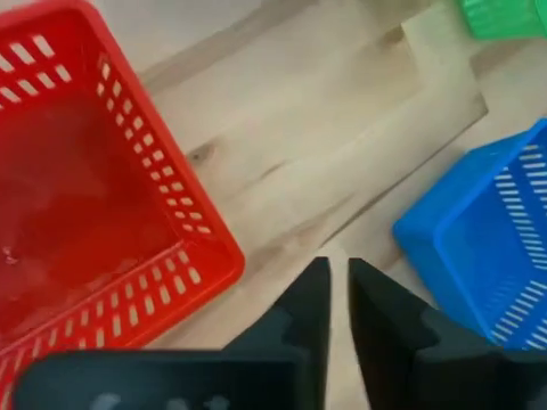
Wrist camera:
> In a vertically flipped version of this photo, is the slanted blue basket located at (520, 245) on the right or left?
right
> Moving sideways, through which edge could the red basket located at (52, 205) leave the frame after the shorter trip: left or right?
left
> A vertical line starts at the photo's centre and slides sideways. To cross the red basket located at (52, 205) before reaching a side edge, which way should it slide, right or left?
left
